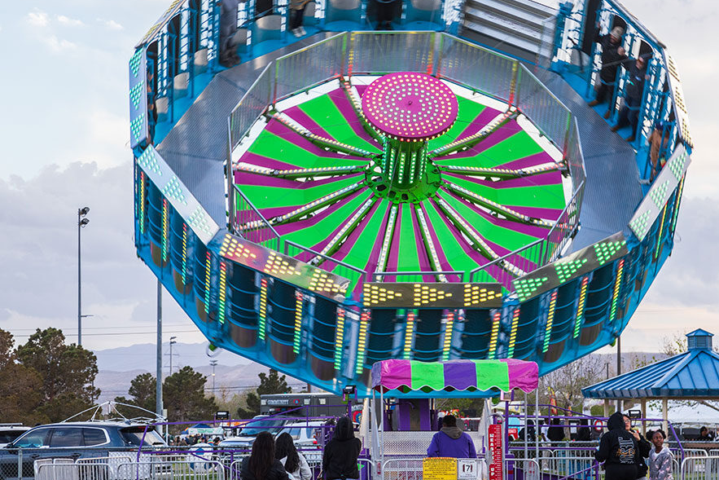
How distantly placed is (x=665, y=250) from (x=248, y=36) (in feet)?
29.9

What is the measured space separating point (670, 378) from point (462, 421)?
167 inches

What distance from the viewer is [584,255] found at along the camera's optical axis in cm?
2011

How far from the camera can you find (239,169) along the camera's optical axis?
2308 cm

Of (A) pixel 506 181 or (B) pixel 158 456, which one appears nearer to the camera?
(B) pixel 158 456

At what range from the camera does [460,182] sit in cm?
2457

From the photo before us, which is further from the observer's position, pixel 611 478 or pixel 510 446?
pixel 510 446

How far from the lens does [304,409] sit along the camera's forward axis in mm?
43162

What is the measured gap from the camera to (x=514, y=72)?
23907 mm

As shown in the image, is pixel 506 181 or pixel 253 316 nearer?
pixel 253 316

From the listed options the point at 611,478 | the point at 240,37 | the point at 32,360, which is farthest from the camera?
the point at 32,360

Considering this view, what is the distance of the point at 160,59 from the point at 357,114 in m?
4.96

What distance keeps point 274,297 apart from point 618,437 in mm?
7315

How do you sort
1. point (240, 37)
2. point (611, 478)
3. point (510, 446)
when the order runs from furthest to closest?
point (240, 37) → point (510, 446) → point (611, 478)

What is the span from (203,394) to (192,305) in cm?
5922

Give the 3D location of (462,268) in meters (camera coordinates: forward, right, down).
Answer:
(23.49, 2.07, 0.57)

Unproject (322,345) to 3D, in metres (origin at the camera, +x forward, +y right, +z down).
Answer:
(20.76, -0.65, 1.86)

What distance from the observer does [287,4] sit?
2264cm

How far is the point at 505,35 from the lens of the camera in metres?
23.4

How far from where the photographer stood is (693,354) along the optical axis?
2439 cm

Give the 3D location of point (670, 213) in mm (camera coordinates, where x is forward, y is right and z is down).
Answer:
(21831, 5858, -490)

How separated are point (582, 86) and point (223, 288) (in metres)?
8.41

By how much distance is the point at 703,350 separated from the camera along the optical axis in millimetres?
24695
